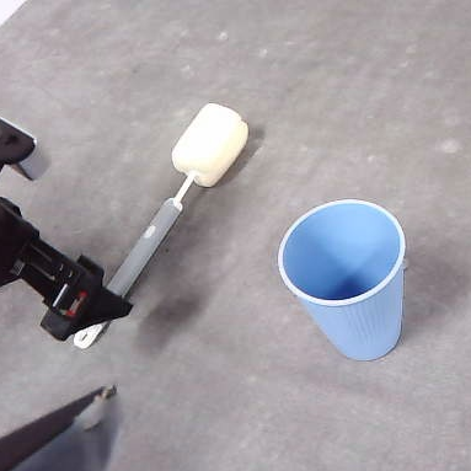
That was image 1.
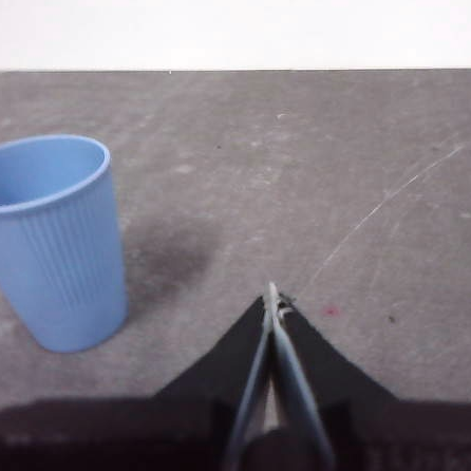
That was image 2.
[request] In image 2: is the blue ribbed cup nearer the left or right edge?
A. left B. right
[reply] A
